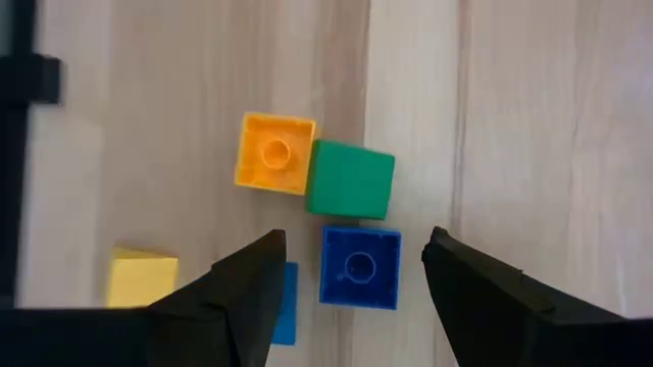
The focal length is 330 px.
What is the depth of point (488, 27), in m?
0.15
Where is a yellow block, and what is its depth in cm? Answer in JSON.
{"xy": [143, 277], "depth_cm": 15.6}
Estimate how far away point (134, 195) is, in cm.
17.1
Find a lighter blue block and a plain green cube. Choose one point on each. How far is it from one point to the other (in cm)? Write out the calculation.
Lighter blue block: at (288, 316), depth ≈ 15.3 cm
Plain green cube: at (351, 178), depth ≈ 13.3 cm
Difference across the image ≈ 6.9 cm
Depth difference = 15.3 - 13.3 = 2.0 cm
Distance = sqrt(difference across the image^2 + depth difference^2) = sqrt(6.9^2 + 2.0^2) = 7.2 cm
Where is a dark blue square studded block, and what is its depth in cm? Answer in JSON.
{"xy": [359, 267], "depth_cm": 13.7}
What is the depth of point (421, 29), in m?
0.16
